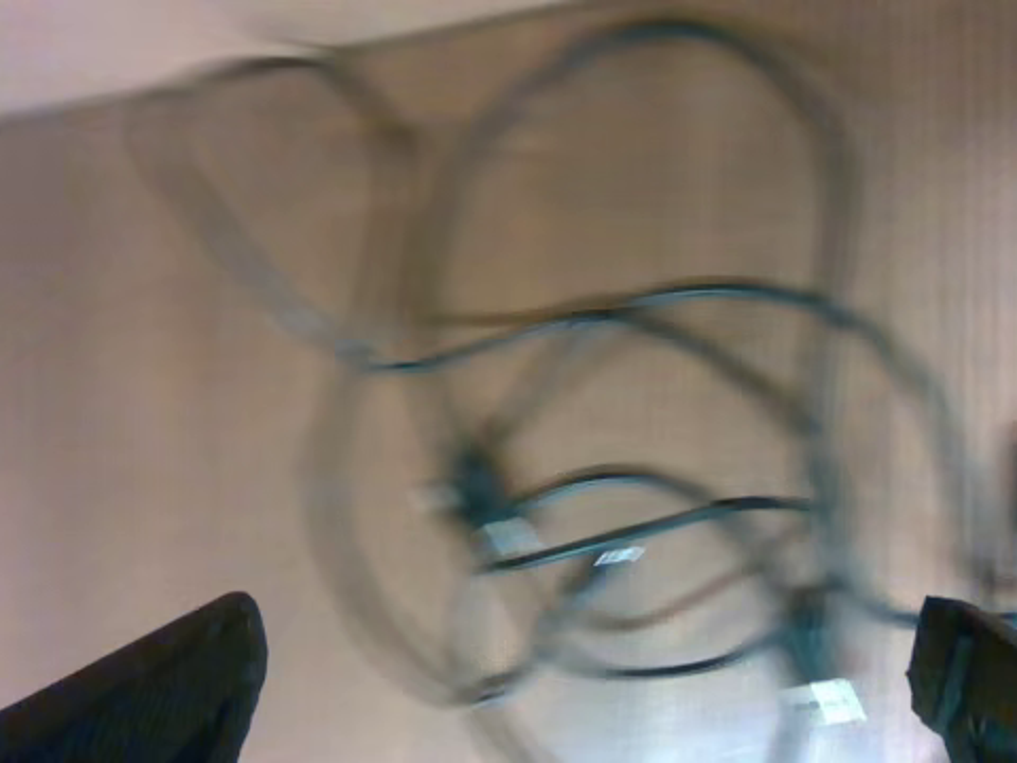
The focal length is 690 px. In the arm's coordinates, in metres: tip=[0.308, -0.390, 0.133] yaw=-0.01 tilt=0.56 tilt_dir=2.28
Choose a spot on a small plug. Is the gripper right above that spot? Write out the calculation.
Small plug: at (821, 696)
Where the gripper would land: (763, 480)
Gap right in the picture: about 0.019 m
Gap up in the picture: about -0.068 m
Picture right, in the arm's axes = (cos(yaw), sin(yaw)) = (cos(-0.01), sin(-0.01)) = (1.000, -0.010)
Picture up, in the arm's axes = (-sin(yaw), cos(yaw)) = (0.010, 1.000)
Move = gap right * picture right + gap up * picture up = 0.019 * (1.000, -0.010) + (-0.068) * (0.010, 1.000) = (0.018, -0.068) m
Goal = tip + move = (0.308, -0.390) + (0.018, -0.068) = (0.326, -0.458) m
Distance to move = sqrt(0.018^2 + (-0.068)^2) = 0.070 m
Lined up (within 0.02 m)? 0.070 >= 0.02, so no
